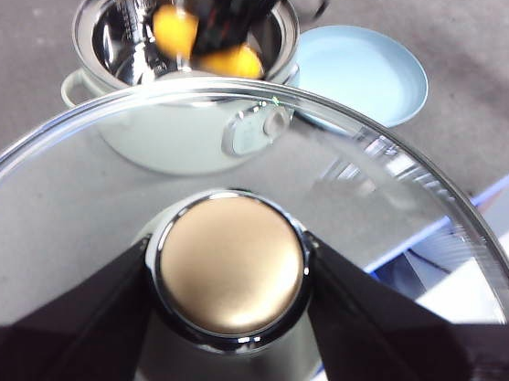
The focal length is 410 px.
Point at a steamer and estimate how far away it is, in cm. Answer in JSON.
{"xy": [168, 138], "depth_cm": 41.7}
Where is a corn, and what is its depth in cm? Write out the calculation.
Pixel: (231, 62)
Edges: (204, 57), (260, 62)
Size in pixels = √((260 - 204)² + (62 - 57)²) = 56 px
Actual size ≈ 6.8 cm
Distance = focal length · actual size / size in pixels = 410 · 6.8 / 56 = 49.8 cm
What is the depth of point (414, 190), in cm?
16.9
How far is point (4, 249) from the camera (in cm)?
43.4
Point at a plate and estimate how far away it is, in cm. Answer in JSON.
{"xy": [359, 70], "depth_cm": 59.4}
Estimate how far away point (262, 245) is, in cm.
10.2
